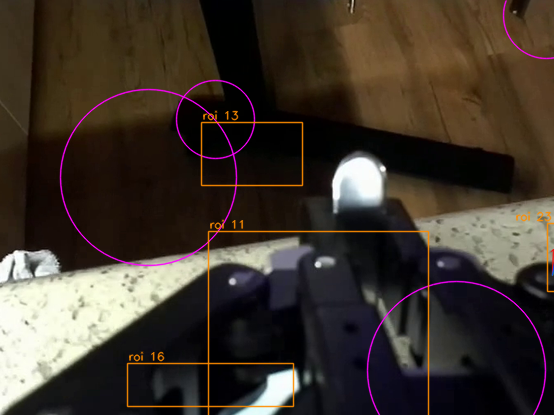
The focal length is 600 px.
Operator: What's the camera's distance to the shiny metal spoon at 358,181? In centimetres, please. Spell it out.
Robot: sixteen centimetres
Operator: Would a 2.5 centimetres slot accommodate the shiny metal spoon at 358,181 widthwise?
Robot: yes
